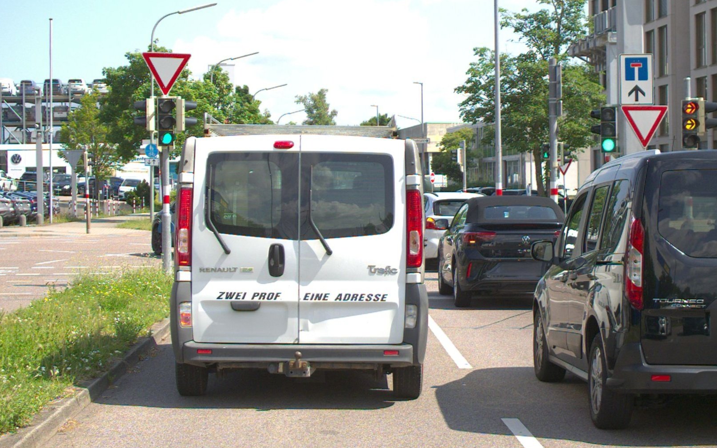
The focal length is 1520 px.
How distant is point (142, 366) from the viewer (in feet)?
43.1

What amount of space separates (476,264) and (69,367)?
30.2ft

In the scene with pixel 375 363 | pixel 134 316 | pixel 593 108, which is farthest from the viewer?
pixel 593 108

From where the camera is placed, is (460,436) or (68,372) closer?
(460,436)

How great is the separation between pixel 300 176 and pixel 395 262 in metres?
0.89

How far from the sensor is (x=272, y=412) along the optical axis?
35.7 ft

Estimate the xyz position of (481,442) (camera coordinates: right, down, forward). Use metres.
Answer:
(0.77, 1.35, 9.51)

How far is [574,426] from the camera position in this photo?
10.3 meters

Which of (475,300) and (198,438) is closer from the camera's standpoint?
(198,438)

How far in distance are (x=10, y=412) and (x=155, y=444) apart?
933 mm

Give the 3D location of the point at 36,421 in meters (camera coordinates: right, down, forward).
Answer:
(-1.93, 1.17, 9.10)

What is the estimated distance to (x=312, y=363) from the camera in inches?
409

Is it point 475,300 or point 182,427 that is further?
point 475,300

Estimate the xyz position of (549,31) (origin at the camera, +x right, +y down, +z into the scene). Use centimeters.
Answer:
(853, -851, 6772)

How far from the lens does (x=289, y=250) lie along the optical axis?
1050 centimetres

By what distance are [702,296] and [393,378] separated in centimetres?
278

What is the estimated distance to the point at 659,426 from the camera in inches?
408

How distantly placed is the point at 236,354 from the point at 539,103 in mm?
58183

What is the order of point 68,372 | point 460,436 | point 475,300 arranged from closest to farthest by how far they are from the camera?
point 460,436
point 68,372
point 475,300

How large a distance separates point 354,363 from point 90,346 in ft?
10.1

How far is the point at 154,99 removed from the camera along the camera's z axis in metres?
66.6

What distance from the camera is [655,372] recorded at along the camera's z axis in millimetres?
9104

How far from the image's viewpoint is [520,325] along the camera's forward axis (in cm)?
1795
